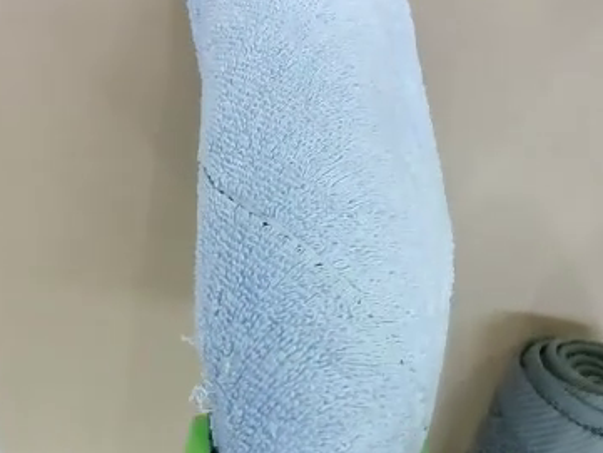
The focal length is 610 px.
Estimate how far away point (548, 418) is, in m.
0.221
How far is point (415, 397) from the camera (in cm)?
11.6
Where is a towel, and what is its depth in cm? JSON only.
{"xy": [326, 258], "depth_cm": 12.2}
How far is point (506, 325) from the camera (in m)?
0.272
